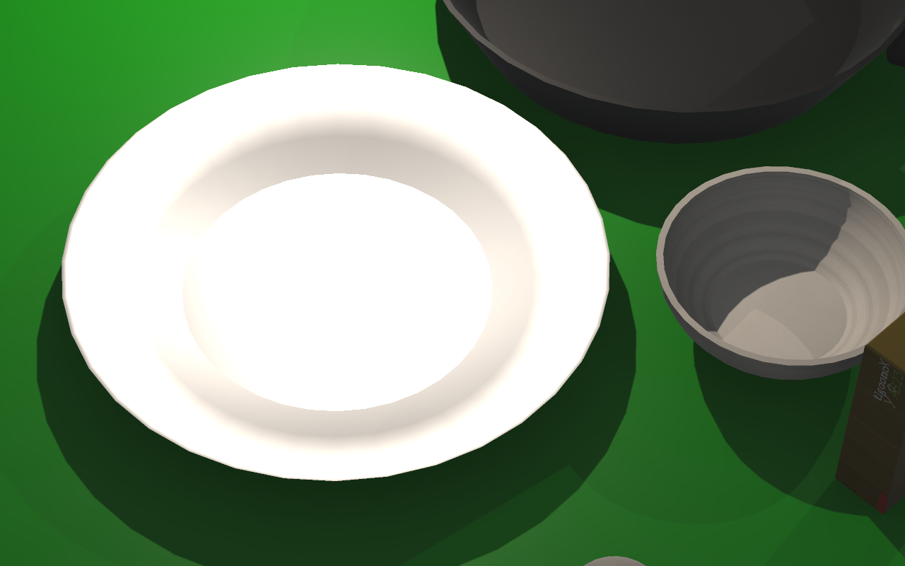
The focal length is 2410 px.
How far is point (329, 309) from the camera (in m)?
1.033
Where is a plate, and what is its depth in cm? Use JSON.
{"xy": [335, 272], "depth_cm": 104.6}
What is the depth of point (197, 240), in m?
1.057
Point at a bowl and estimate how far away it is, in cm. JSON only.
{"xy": [783, 270], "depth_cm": 105.0}
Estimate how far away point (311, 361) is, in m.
1.015
